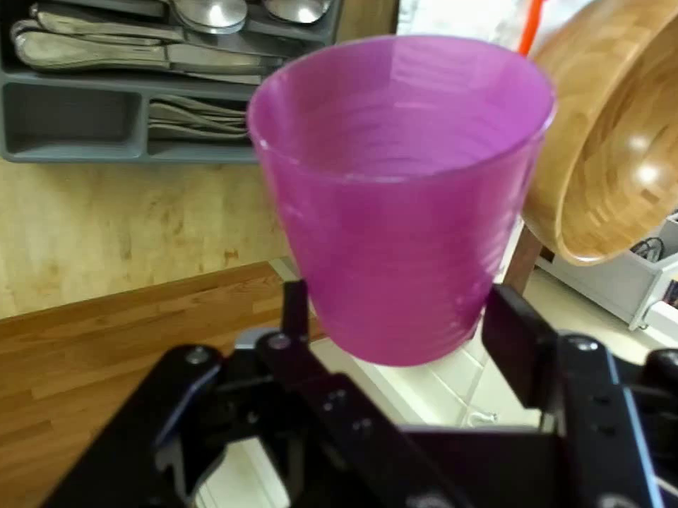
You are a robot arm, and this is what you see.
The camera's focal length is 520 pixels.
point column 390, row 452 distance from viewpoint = 8.0 centimeters
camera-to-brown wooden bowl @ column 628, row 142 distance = 56.6 centimeters
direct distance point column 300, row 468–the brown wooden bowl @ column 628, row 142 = 57.8 centimeters
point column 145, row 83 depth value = 45.3 centimeters
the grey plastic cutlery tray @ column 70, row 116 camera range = 46.6 centimeters
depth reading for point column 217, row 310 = 204.6 centimeters
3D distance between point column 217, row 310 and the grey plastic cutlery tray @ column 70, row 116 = 163.7 centimeters
